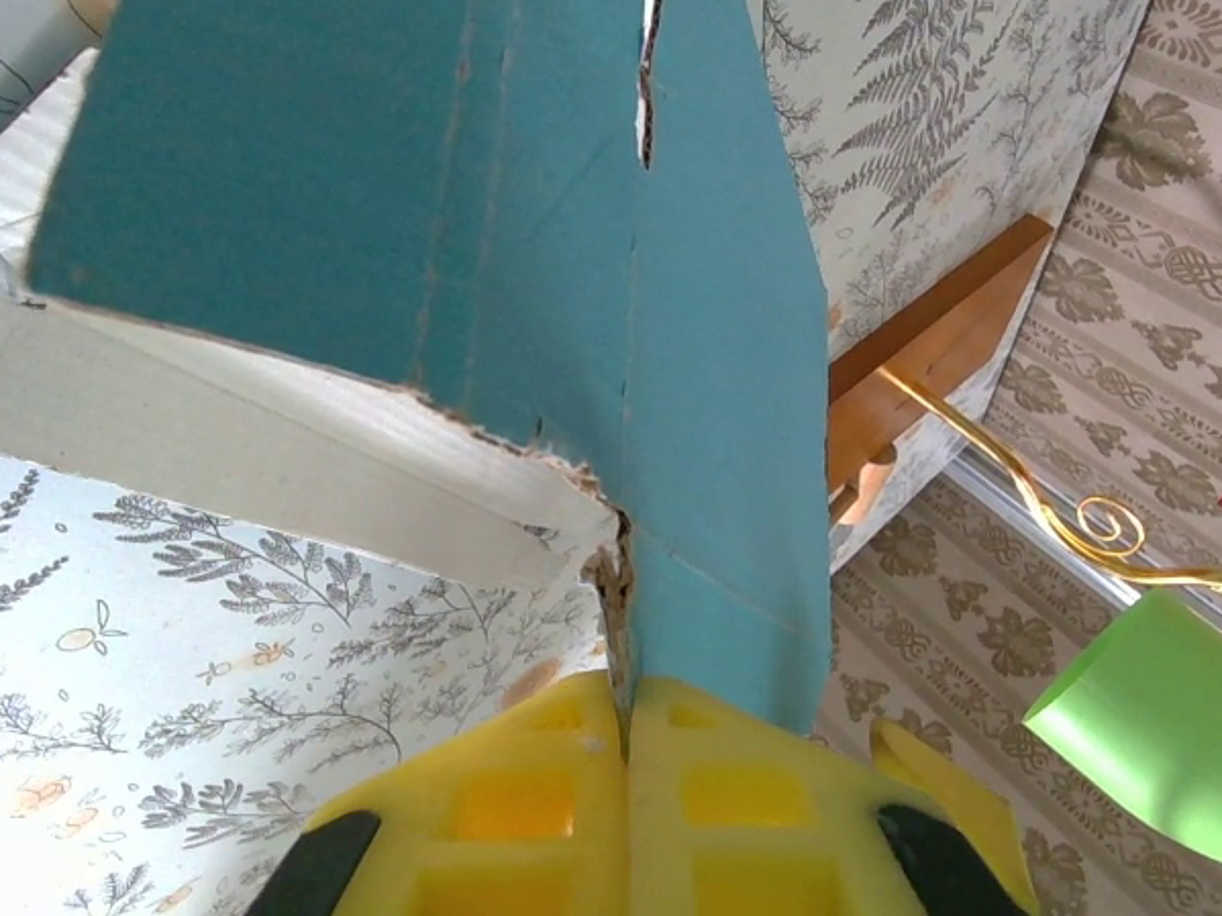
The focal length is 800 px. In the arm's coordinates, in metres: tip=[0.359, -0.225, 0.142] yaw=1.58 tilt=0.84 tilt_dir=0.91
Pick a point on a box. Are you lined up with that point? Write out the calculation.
Box: at (464, 162)
Where the gripper would land if lowered straight down: (189, 220)
Gap right in the image ≈ 0.014 m
Gap up in the image ≈ 0.049 m
Image right, in the arm's axes = (cos(yaw), sin(yaw)) = (cos(1.58), sin(1.58)) = (-0.009, 1.000)
Image up, in the arm's axes = (-sin(yaw), cos(yaw)) = (-1.000, -0.009)
Move = gap right × image right + gap up × image up = 0.014 × (-0.009, 1.000) + 0.049 × (-1.000, -0.009) = (-0.049, 0.014) m
Target = tip + move = (0.359, -0.225) + (-0.049, 0.014) = (0.310, -0.211) m
Length of the move = √((-0.049)² + 0.014²) = 0.051 m
Lined up (within 0.02 m)? 0.051 ≥ 0.02, so no
